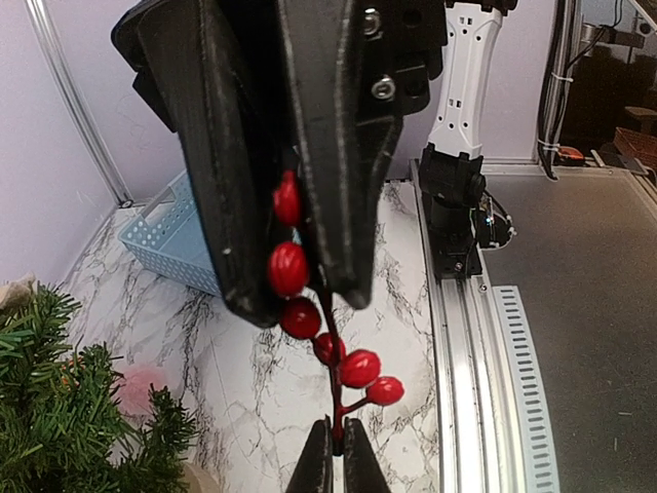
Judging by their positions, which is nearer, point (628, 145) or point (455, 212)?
point (455, 212)

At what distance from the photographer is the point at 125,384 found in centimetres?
40.1

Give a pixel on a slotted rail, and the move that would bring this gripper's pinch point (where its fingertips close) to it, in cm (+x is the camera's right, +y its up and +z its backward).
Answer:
[513, 390], offset (20.2, -10.3, -24.4)

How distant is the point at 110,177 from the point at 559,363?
3.230ft

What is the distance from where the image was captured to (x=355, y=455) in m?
0.071

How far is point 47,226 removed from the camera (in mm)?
560

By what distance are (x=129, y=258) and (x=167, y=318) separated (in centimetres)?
20.6

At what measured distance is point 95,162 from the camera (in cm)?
69.7

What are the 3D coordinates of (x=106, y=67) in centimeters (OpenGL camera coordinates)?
(-48.9, 39.7, -55.5)

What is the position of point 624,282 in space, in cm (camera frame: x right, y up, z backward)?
(44.2, -4.5, -40.0)

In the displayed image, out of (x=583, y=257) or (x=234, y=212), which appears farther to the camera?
(x=583, y=257)

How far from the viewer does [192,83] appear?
58 mm

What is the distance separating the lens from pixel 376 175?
0.268 ft

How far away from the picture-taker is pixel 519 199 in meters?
0.557

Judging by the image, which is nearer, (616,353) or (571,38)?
(616,353)

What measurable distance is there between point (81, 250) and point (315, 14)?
2.705ft

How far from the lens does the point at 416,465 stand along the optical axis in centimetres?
30.0

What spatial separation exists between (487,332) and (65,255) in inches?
32.38
